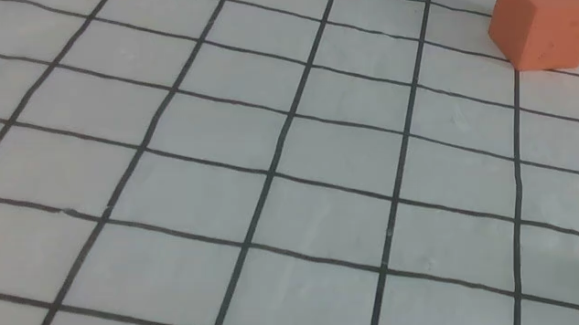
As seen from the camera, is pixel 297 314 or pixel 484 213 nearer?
pixel 297 314

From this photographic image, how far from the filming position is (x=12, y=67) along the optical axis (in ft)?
1.185

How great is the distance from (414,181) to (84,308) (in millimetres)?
135

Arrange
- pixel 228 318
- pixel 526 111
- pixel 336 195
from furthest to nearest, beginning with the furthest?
pixel 526 111
pixel 336 195
pixel 228 318

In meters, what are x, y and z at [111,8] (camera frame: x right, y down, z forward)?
(-0.080, -0.070, 0.405)

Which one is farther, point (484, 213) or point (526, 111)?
point (526, 111)

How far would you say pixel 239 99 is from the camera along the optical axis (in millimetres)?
360

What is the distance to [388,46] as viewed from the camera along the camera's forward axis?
408 mm

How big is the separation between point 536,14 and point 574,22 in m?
0.022

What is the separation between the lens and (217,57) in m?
0.383

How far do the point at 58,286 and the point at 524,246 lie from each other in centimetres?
16.3

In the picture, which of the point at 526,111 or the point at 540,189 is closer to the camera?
the point at 540,189

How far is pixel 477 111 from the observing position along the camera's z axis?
1.222 ft

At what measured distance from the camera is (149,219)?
0.297 metres

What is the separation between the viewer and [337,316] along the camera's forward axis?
268 mm

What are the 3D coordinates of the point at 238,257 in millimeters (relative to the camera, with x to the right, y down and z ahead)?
(-17, 33, 285)

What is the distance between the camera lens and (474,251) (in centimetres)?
29.8

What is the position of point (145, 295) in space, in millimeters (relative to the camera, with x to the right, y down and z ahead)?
(-45, 42, 269)

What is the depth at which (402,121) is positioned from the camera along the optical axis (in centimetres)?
35.9

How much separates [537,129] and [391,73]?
0.073 meters

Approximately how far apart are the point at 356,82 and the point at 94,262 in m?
0.154

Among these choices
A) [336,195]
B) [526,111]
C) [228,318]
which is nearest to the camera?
[228,318]

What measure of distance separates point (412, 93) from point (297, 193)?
0.093 meters
